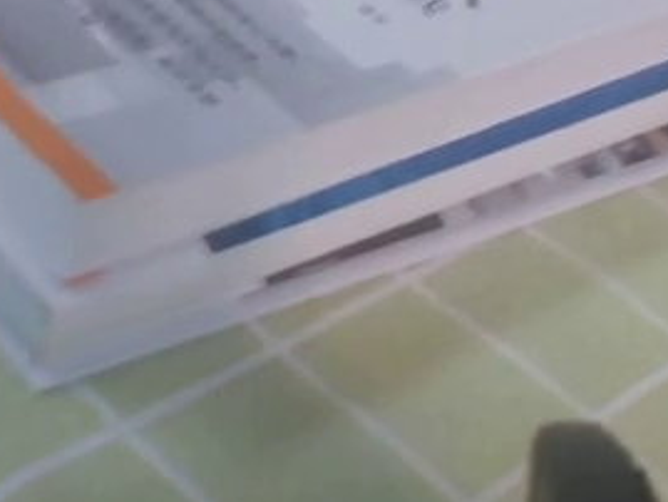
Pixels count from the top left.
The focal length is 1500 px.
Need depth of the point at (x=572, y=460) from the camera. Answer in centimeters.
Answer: 10.7 centimeters, roughly.
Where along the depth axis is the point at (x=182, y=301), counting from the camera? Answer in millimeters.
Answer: 275 millimeters.
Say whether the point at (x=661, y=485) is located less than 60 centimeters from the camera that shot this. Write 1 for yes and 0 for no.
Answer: 1
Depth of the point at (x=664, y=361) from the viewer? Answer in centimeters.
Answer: Roughly 31.6 centimeters.
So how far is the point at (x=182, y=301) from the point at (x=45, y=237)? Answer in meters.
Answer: Close to 0.034 meters.
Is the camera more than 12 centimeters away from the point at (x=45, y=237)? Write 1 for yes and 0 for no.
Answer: 1
